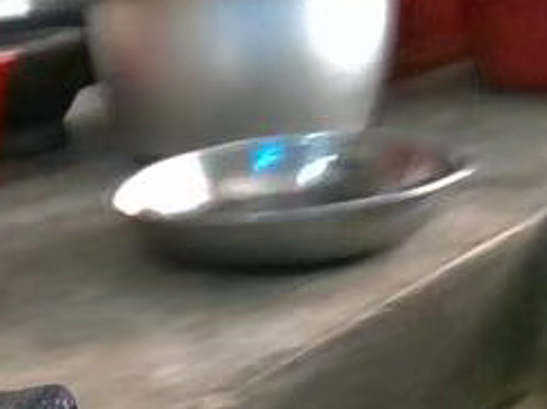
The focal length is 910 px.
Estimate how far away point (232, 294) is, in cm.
35.9
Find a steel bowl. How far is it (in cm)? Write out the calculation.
Pixel: (347, 218)
Edge pixels: (121, 215), (449, 187)
Apparent size = sqrt((449 - 121)^2 + (215 - 187)^2) = 329 px
True size ≈ 14.0 cm
Depth = focal length * true size / apparent size = 910 * 14.0 / 329 = 38.7 cm
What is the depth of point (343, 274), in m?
0.362
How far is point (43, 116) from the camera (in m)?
0.741
